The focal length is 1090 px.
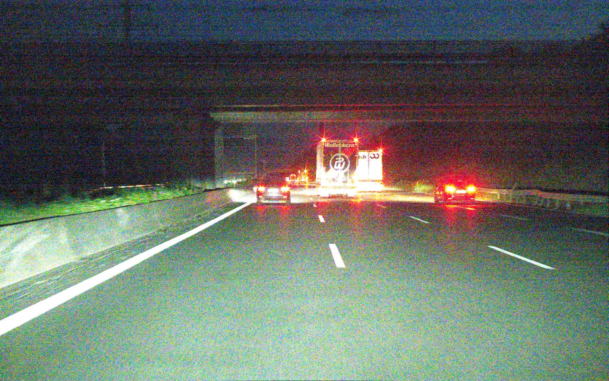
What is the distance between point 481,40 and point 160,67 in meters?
14.2

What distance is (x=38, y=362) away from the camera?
30.0 feet

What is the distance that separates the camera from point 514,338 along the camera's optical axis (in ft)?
34.4

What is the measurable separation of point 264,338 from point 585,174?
62406mm

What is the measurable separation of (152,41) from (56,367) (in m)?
40.1

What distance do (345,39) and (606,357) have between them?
129 ft

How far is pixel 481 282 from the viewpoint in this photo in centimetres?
1591

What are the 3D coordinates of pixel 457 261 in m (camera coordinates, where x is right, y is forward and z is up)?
(2.82, 19.74, -1.34)

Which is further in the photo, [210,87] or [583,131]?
[583,131]

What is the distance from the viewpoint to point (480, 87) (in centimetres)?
5061

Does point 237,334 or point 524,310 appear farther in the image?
point 524,310

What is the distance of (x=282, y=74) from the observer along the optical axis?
4775 cm

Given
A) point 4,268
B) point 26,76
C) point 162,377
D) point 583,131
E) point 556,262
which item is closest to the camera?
point 162,377

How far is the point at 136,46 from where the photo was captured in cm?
4803

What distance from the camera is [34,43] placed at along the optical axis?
1885 inches

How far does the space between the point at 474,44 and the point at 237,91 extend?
1106cm

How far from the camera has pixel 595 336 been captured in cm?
1065

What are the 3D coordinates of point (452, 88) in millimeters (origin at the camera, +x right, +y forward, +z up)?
(6968, 50628, 4555)

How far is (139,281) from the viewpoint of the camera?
1608 cm

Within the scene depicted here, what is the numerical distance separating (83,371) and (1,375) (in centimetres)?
64

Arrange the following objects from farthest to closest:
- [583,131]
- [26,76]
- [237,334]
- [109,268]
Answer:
[583,131], [26,76], [109,268], [237,334]

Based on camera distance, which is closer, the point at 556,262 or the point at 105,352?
the point at 105,352

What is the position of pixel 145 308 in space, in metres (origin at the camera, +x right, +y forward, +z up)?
(-1.86, 12.91, -1.43)
